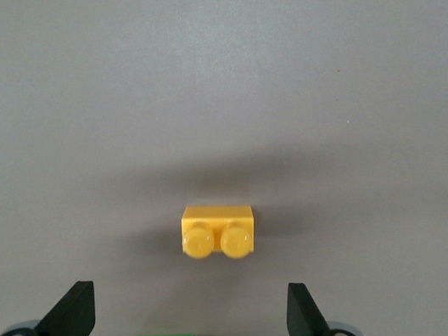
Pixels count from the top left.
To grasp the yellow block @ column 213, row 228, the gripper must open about 6.0 cm.
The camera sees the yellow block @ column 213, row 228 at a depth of 28.0 cm.
